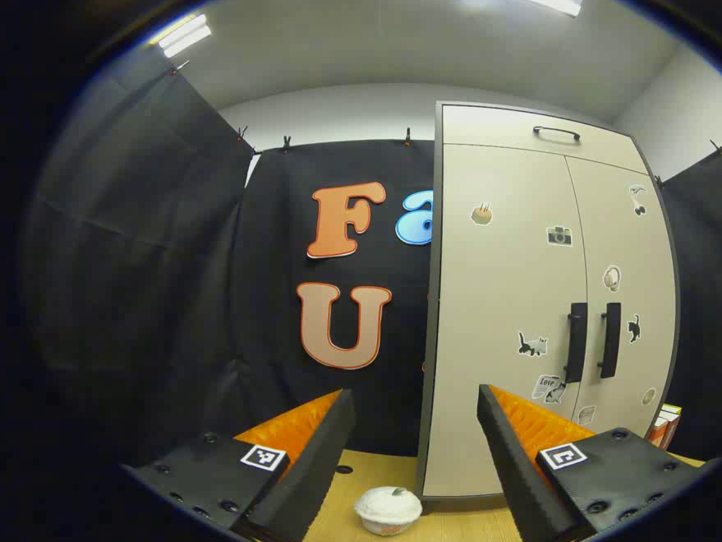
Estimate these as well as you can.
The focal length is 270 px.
- How far is the spot at (595, 231) from where the picture was taken?
- 0.330 meters
- For this image, determine the depth of the black handle seen at (556, 132).
- 0.388 meters
- How far away does the tall beige shoe cabinet seen at (512, 299) sit from the point where this was shot?
- 0.359 meters
